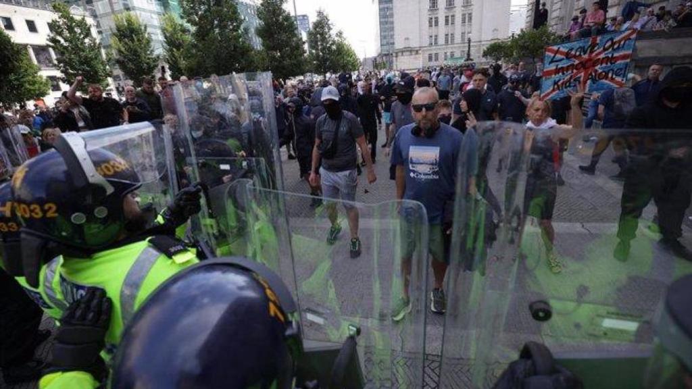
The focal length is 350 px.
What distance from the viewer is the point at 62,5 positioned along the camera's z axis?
28109mm

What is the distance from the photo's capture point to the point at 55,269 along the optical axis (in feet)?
5.15

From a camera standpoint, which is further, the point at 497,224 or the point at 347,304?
the point at 347,304

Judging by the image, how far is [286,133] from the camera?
777cm

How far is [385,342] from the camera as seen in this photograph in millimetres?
1961

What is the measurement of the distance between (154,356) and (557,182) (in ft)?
4.66

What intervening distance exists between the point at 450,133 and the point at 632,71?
9994mm

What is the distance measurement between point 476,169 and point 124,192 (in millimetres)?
1449

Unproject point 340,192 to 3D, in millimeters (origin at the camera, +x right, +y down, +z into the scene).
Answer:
(-63, -21, 4348)

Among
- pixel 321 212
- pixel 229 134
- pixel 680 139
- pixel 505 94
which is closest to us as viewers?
pixel 680 139

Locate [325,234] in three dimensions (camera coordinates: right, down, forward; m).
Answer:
(-0.12, 0.24, 2.10)

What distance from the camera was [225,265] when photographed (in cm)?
104

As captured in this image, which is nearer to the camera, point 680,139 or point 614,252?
point 680,139

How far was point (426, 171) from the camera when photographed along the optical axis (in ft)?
9.29

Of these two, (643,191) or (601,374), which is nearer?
(601,374)

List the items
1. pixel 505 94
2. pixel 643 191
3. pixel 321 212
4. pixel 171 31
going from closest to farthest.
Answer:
pixel 643 191
pixel 321 212
pixel 505 94
pixel 171 31

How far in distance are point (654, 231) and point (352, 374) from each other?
5.04 feet

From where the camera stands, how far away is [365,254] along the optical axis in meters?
2.07

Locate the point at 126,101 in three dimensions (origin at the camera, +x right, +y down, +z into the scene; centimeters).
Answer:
(-474, -200, 749)

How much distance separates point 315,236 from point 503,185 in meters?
1.26

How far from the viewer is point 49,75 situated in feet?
122

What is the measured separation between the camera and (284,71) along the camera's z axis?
23859mm

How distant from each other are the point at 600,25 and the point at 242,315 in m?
14.8
